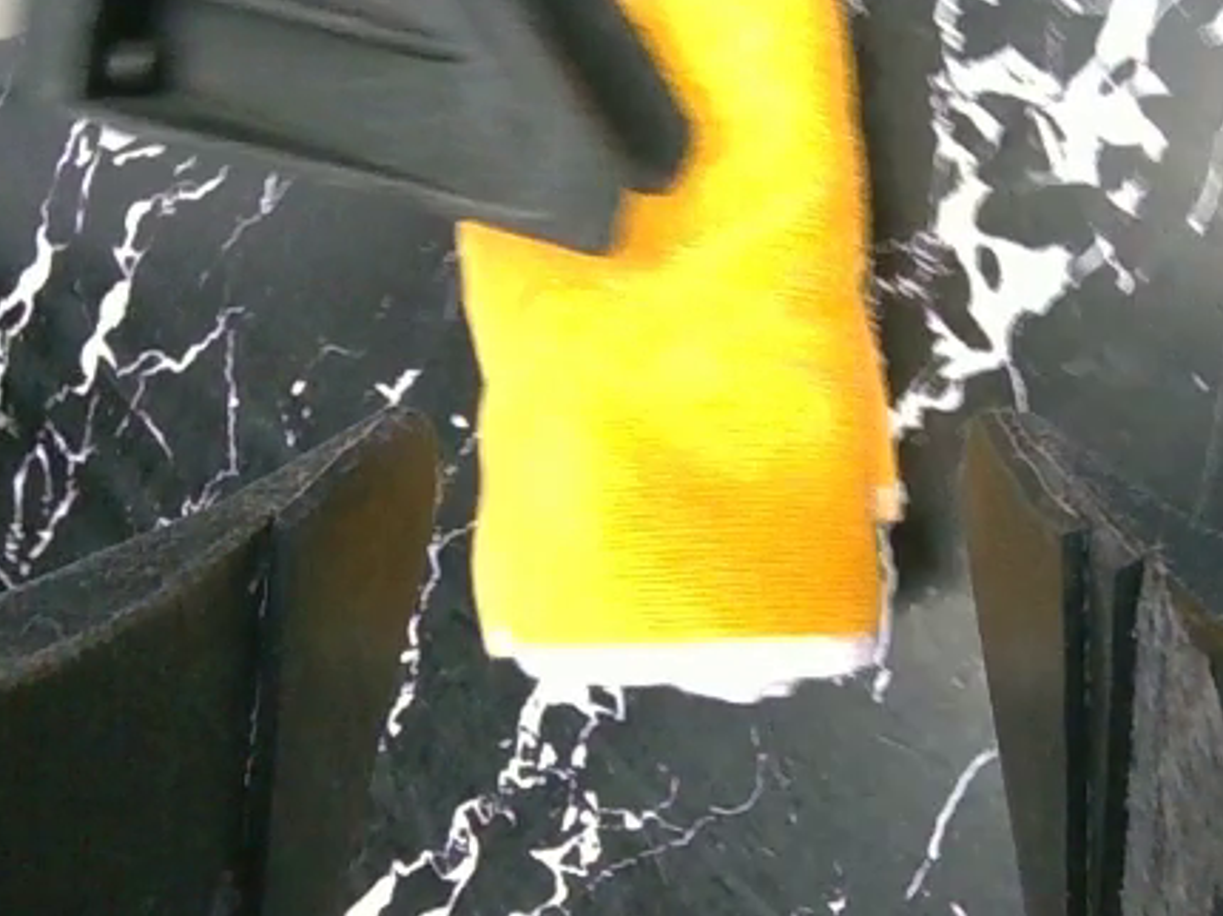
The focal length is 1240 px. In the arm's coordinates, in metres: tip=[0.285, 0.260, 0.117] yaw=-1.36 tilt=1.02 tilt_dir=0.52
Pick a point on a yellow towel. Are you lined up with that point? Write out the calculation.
Yellow towel: at (684, 408)
Going straight down, the gripper lands at: (885, 417)
Offset right in the image ≈ -0.028 m
Offset up in the image ≈ 0.002 m
Image right, in the arm's axes = (cos(yaw), sin(yaw)) = (cos(-1.36), sin(-1.36)) = (0.209, -0.978)
Image up, in the arm's axes = (-sin(yaw), cos(yaw)) = (0.978, 0.209)
Move = offset right * image right + offset up * image up = -0.028 * (0.209, -0.978) + 0.002 * (0.978, 0.209) = (-0.004, 0.028) m
New position = tip + move = (0.285, 0.260) + (-0.004, 0.028) = (0.281, 0.288) m
Length of the move = sqrt((-0.004)^2 + 0.028^2) = 0.028 m
Lined up (within 0.02 m)? 0.028 >= 0.02, so no
